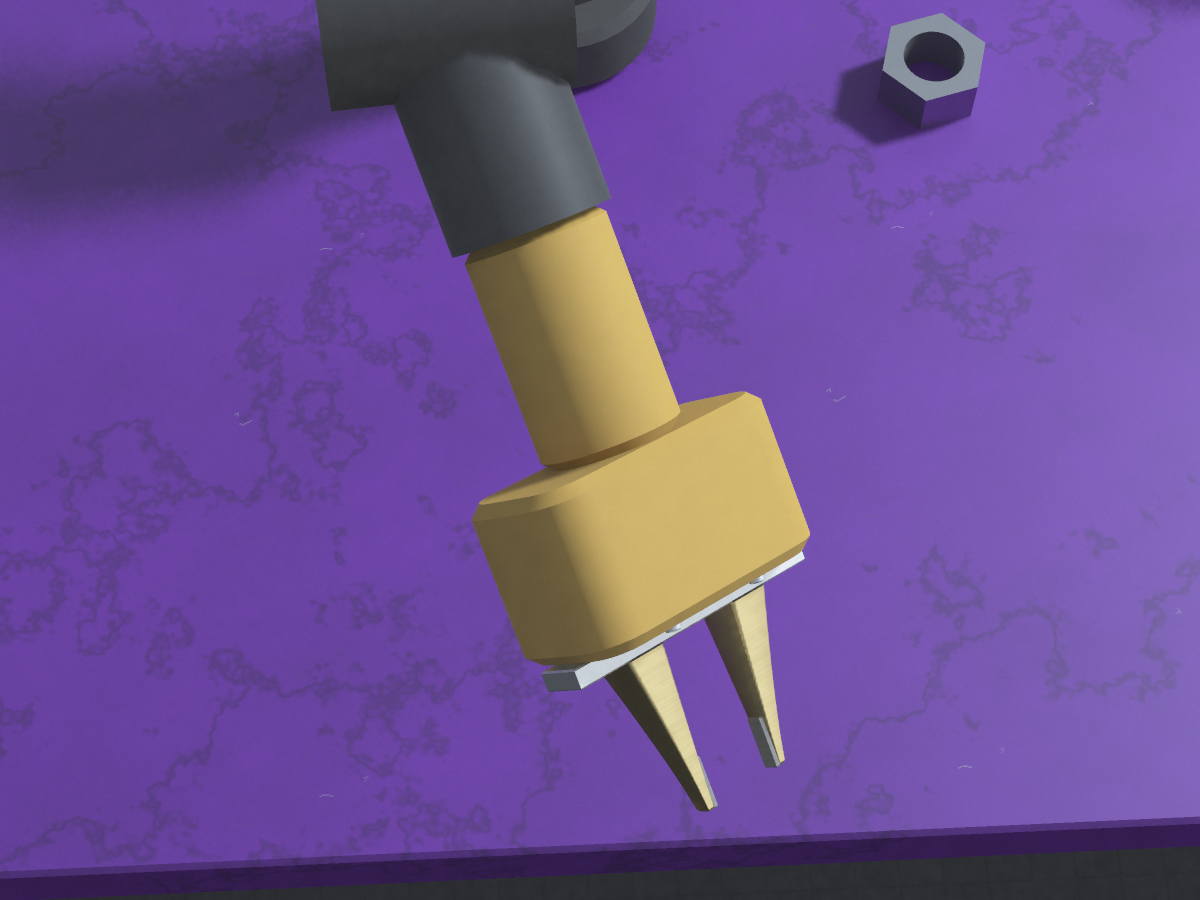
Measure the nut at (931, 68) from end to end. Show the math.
Real size ≈ 4.9 cm
Edges: (920, 129), (942, 13)
Apparent size = √((942 - 920)² + (129 - 13)²) = 118 px
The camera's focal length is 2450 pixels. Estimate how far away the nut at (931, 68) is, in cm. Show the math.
Distance = focal length × real size / apparent size = 2450 × 4.9 / 118 = 101.7 cm
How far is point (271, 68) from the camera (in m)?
1.001
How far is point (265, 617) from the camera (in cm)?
89.0
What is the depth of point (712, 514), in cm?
67.0
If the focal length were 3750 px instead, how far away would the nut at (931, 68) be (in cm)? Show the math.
Distance = focal length × real size / apparent size = 3750 × 4.9 / 118 = 155.7 cm
